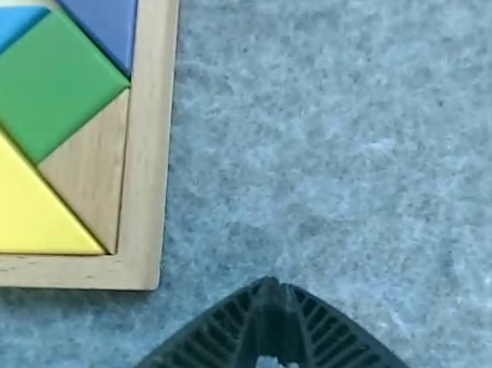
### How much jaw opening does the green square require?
around 35 mm

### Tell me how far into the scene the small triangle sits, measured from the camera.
around 138 mm

